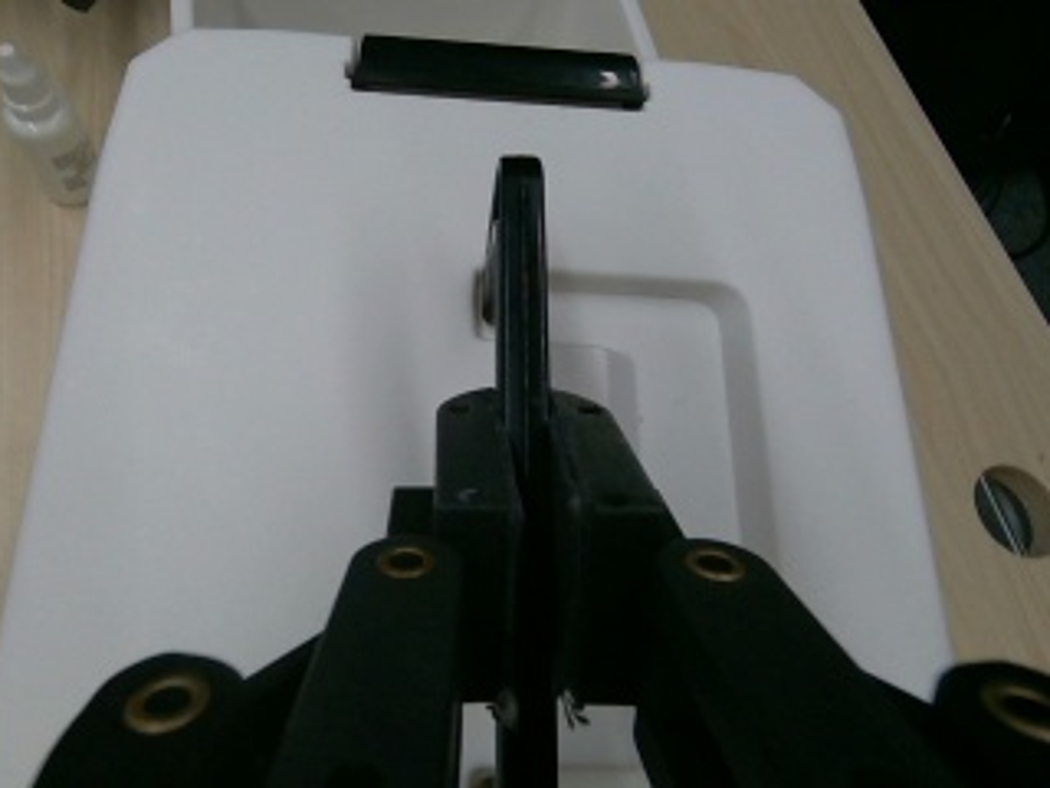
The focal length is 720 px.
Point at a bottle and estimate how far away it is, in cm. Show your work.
Position in the image: (37, 113)
Edges: (17, 137), (71, 106)
Span in pixels = √((71 - 17)² + (137 - 106)²) = 62 px
Real span ≈ 2.7 cm
Distance from the camera = focal length · real span / span in pixels = 720 · 2.7 / 62 = 31.4 cm
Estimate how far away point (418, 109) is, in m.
0.143
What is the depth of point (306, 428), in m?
0.109
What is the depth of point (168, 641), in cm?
9.6
